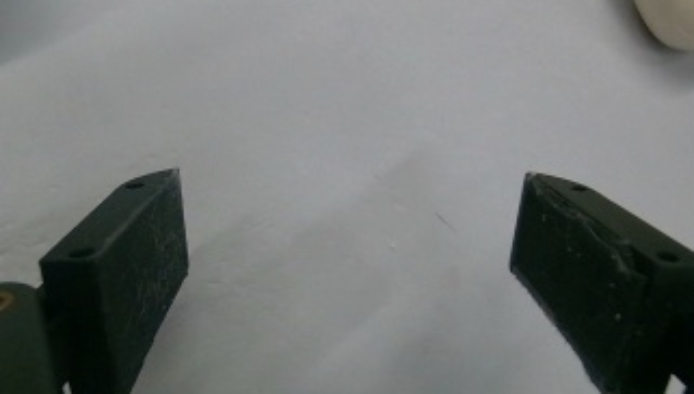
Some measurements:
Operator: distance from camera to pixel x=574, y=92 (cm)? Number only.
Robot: 16.9
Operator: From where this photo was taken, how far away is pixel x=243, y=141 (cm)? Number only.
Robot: 13.2
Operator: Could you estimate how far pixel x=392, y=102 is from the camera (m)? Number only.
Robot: 0.150
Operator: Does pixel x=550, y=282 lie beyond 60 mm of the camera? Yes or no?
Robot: yes
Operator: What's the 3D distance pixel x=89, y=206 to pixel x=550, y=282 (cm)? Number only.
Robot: 10.8
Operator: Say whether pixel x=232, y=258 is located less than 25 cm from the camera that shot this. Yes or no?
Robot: yes
